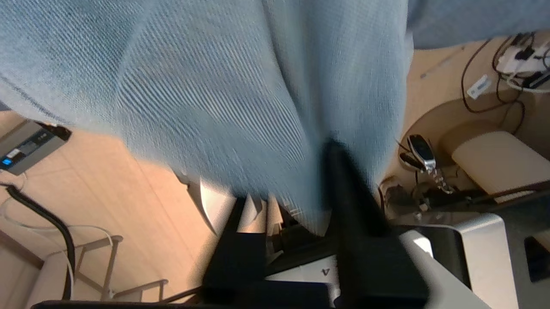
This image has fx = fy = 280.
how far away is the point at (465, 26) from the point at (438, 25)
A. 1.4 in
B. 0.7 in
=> A
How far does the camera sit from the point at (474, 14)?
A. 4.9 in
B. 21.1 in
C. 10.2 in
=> C
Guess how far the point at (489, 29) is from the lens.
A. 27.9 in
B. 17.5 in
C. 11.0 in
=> C
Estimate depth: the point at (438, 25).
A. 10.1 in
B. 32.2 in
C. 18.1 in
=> A
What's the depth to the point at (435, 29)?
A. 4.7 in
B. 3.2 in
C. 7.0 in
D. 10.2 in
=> D
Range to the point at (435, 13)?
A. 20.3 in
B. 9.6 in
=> B
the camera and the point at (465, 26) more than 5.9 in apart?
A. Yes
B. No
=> A
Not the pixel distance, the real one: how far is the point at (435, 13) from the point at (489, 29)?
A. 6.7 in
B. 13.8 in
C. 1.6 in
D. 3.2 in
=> D
